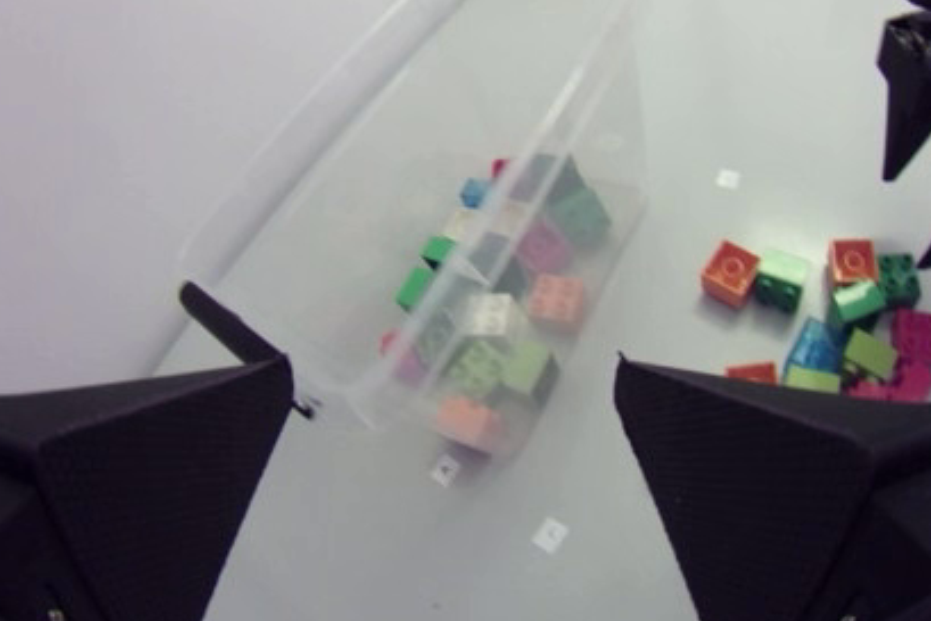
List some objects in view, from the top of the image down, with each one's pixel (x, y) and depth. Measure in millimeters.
green toy block: [579, 214], 270 mm
green toy block: [438, 249], 393 mm
pink toy block: [542, 249], 242 mm
red toy block: [850, 260], 254 mm
red toy block: [729, 276], 288 mm
green toy block: [417, 283], 377 mm
green toy block: [779, 283], 263 mm
red toy block: [556, 303], 278 mm
green toy block: [866, 355], 209 mm
green toy block: [529, 371], 275 mm
green toy block: [476, 371], 226 mm
green toy block: [797, 376], 225 mm
red toy block: [460, 419], 232 mm
small white paper tag: [551, 533], 263 mm

